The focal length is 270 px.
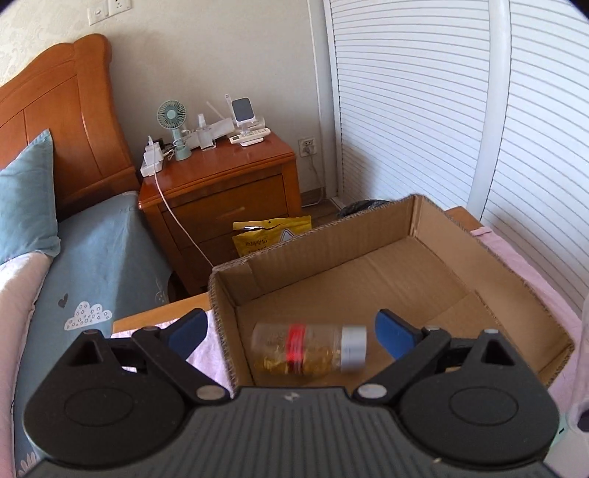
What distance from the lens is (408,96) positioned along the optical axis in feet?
2.125

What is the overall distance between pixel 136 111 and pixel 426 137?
97.2 centimetres

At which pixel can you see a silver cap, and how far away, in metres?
[354, 348], 0.199 metres

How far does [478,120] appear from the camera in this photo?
0.457 metres

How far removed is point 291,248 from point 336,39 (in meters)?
0.992

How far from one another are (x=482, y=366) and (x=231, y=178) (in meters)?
0.735

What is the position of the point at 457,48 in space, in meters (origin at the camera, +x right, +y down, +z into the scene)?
(0.369, -0.440, 0.401)

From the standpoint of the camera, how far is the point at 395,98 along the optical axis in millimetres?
702

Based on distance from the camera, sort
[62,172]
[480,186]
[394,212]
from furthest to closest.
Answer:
[62,172] → [480,186] → [394,212]

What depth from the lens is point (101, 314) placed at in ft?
1.378

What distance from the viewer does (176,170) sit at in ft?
2.514

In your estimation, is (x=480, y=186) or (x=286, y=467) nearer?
(x=286, y=467)

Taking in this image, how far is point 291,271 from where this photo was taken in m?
0.285

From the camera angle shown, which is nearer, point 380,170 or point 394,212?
point 394,212

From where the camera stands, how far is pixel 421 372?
6.7cm

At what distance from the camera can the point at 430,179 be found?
0.705 meters

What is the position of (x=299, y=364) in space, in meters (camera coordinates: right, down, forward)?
(0.007, 0.091, 0.199)

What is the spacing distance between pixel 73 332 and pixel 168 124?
0.671 m
